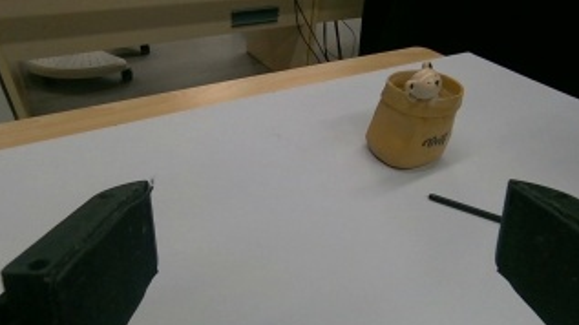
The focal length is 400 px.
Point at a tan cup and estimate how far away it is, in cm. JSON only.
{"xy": [410, 128], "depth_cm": 37.3}
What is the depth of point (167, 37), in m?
1.488
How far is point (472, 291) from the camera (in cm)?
28.5
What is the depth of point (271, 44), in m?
2.011
